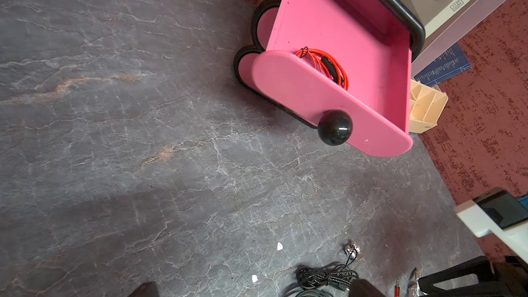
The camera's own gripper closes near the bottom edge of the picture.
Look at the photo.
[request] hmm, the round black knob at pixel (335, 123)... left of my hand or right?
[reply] Right
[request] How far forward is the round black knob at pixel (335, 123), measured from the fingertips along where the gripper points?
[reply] 11.5 centimeters
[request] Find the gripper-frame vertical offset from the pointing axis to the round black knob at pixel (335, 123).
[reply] Up 4.6 centimeters
